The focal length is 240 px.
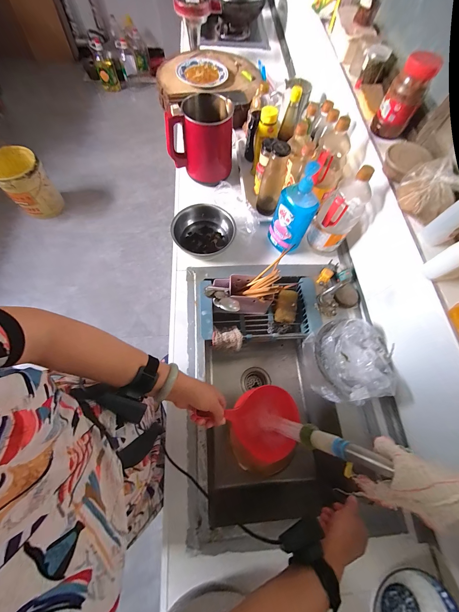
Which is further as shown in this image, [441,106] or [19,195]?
[19,195]

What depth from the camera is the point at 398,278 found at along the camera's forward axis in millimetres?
657

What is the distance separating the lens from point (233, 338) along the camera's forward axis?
70.4 cm

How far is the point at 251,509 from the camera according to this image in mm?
600

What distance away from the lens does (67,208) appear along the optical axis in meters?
1.92

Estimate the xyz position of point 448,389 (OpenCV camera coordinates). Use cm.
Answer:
(50.2, 19.2, 53.8)

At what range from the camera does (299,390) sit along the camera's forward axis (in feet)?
2.83

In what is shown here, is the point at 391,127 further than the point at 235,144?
No

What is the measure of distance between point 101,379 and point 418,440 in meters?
0.69

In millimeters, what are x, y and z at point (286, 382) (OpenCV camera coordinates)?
(217, 291, 896)

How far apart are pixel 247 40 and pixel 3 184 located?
175.5cm

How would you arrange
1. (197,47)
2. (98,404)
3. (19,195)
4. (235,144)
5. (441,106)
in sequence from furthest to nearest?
(19,195) > (197,47) > (235,144) > (441,106) > (98,404)

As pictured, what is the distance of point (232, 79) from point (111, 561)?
1.53 meters

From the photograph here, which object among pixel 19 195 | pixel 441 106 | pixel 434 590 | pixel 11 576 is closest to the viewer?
pixel 11 576

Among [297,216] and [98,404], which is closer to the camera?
[98,404]

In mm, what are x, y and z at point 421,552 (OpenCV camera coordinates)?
(448, 575, 548)

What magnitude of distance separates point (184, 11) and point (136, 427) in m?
1.63

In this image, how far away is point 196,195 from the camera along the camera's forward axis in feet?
3.00

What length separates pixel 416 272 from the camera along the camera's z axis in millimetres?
623

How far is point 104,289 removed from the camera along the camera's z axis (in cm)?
159.0

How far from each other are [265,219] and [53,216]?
1.89 m

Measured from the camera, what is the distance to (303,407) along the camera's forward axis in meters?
0.84

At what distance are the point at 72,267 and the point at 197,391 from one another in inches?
67.34
